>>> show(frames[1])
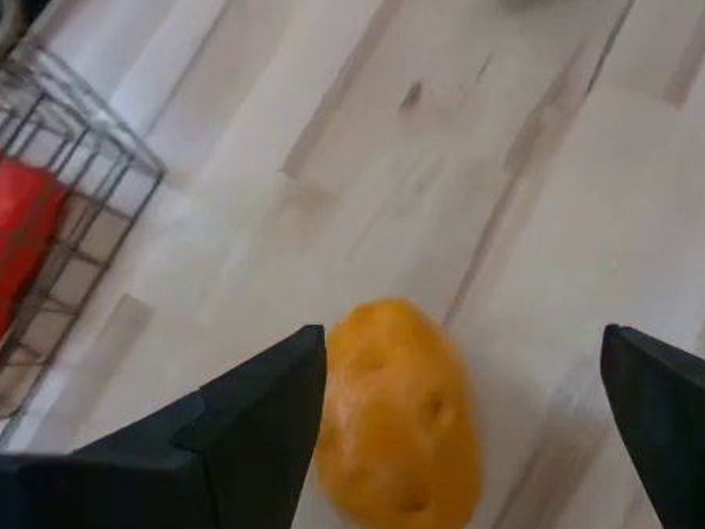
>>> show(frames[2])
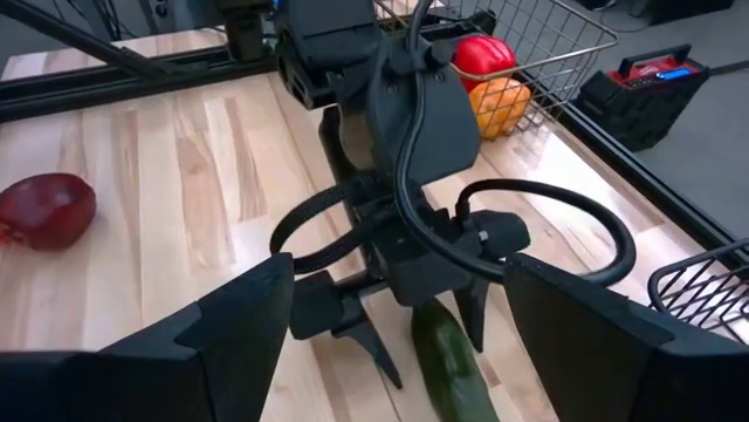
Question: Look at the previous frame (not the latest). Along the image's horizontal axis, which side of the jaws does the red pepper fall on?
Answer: left

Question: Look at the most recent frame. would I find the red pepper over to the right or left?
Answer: left

